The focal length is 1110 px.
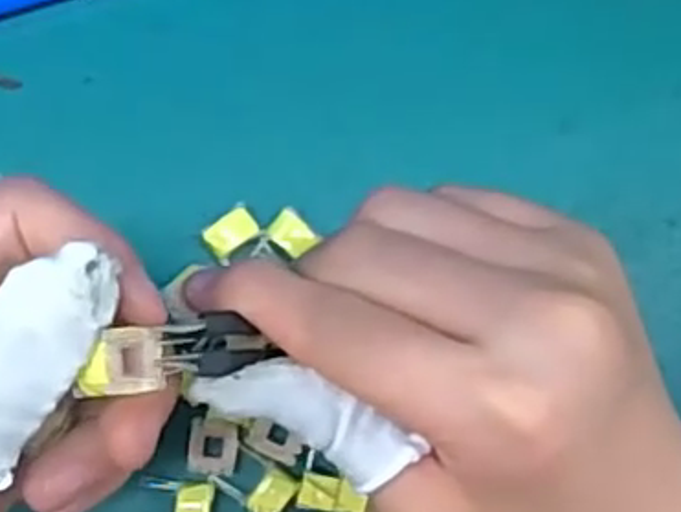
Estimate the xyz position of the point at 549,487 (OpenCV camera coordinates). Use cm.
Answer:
(4.3, 4.8, 22.7)

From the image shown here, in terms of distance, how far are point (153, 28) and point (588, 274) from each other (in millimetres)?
165

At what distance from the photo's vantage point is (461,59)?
35.2 cm

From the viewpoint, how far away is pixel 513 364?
22.6 cm

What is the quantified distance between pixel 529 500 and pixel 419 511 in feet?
0.094

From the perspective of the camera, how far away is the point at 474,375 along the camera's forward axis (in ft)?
0.735

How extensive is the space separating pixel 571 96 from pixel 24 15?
17.0 cm

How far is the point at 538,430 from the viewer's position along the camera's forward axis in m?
0.221

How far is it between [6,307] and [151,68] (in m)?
0.137

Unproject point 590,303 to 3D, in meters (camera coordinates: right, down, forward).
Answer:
(0.053, 0.010, 0.236)

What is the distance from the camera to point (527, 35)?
0.355 metres

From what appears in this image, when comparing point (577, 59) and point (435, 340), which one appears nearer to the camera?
point (435, 340)

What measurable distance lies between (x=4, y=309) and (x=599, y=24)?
21.7 cm

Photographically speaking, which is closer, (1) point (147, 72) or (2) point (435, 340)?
(2) point (435, 340)

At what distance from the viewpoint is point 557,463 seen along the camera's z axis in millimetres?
225

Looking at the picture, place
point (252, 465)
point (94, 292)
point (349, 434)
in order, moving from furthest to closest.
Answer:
point (252, 465)
point (349, 434)
point (94, 292)

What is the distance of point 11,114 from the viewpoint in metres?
0.341

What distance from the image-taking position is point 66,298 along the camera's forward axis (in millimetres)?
221

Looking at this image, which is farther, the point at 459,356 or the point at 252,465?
the point at 252,465

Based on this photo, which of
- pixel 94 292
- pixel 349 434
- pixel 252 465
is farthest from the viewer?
pixel 252 465

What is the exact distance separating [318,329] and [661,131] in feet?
0.543

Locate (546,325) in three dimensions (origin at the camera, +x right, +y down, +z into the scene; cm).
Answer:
(4.3, 1.5, 23.2)

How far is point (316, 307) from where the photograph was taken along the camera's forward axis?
240mm
